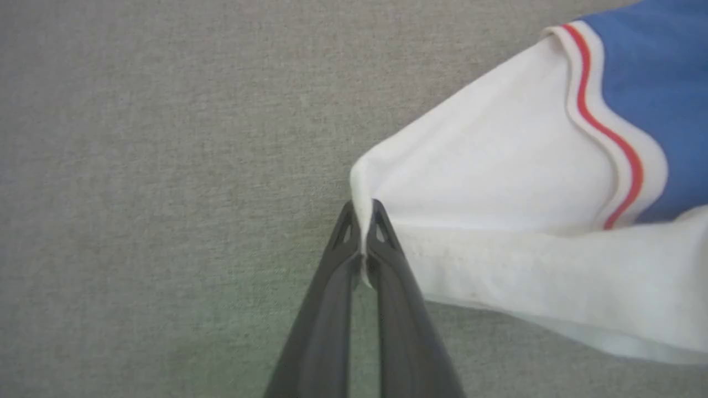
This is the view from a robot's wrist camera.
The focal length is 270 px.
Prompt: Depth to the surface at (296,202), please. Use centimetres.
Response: It's roughly 12.3 cm from the lens.

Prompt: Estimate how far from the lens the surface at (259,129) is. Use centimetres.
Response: The camera is 13.1 cm from the surface at (259,129).

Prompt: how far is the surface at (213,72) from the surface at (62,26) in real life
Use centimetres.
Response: Around 11.8 cm.

